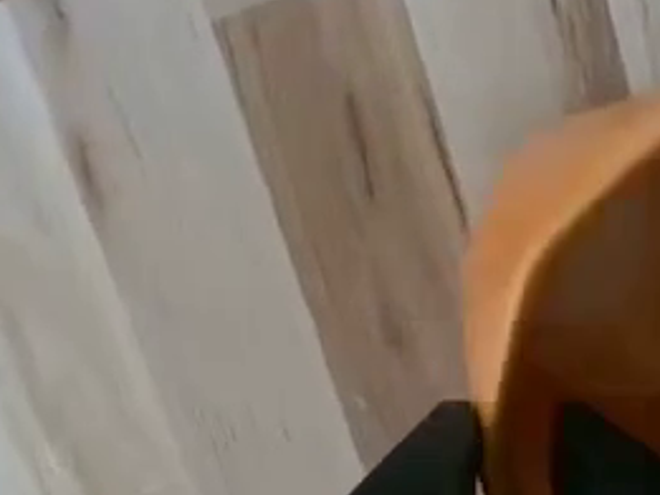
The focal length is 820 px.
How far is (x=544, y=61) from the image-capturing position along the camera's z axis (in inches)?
7.33

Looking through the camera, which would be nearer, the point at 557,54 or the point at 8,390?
the point at 557,54

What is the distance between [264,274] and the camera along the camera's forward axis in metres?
0.204

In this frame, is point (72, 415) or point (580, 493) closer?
point (580, 493)

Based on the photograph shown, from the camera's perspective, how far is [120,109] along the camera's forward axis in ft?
0.665

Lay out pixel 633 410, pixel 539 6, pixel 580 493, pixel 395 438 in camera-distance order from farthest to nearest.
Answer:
pixel 395 438 → pixel 539 6 → pixel 633 410 → pixel 580 493

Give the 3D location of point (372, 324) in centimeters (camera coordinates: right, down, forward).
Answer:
(1.1, 1.9, 20.2)

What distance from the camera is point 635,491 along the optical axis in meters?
0.073

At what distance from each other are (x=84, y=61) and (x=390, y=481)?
0.153m

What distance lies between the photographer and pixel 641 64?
7.20 inches

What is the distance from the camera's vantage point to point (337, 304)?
203mm

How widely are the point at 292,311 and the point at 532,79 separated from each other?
8.0cm

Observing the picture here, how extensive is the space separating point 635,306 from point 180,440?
0.119 meters

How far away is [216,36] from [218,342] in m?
0.073

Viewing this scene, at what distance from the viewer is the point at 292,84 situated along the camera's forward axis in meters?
0.196

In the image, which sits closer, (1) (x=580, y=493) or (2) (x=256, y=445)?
(1) (x=580, y=493)

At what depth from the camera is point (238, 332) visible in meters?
0.207

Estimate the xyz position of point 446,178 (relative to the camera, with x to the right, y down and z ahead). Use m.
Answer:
(0.028, -0.016, 0.194)

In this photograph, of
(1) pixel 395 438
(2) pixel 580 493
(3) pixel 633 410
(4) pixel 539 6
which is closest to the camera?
(2) pixel 580 493

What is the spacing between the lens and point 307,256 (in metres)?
0.202

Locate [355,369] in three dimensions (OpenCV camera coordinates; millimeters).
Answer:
(7, 31, 205)

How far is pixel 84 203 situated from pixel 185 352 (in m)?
0.043

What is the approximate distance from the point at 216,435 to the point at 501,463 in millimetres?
132
